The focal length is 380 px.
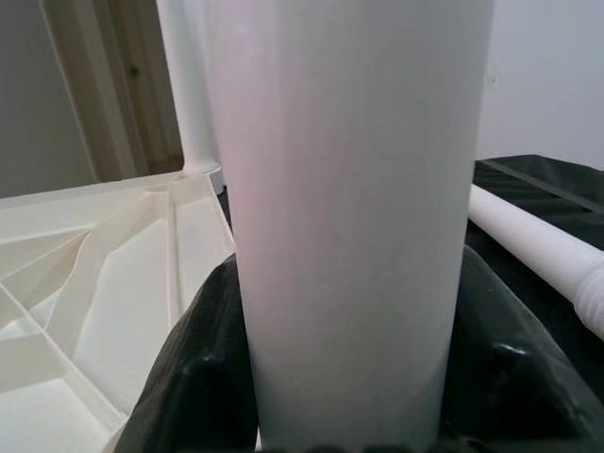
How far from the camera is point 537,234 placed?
24.8 centimetres

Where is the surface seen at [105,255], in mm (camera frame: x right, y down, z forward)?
(-158, 26, 304)

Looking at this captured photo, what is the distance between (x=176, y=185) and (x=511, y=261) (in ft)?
1.124

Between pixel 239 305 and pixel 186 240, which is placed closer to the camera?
pixel 239 305

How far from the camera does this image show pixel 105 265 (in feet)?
0.951

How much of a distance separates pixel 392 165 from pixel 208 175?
0.441 m

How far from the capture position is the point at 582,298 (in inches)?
7.79

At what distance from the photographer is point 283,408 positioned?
61 mm

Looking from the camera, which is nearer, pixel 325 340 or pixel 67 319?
pixel 325 340

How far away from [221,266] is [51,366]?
178 millimetres

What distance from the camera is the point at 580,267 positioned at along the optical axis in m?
0.207

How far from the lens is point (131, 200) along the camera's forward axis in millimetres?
408

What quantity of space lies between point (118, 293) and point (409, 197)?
0.250m

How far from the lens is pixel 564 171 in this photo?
1.668 ft

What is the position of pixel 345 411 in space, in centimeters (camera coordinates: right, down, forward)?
(0.6, 2.9, 5.8)

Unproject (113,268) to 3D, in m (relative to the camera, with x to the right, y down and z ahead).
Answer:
(-0.142, 0.034, 0.286)

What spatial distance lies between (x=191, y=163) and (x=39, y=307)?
0.935ft

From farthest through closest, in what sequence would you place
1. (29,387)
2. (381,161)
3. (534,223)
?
1. (534,223)
2. (29,387)
3. (381,161)

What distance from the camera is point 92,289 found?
0.855 ft

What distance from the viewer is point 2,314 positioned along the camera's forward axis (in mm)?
231

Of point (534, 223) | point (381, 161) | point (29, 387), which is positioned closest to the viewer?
point (381, 161)

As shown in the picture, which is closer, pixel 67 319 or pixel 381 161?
pixel 381 161

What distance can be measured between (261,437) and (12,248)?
1.145 ft
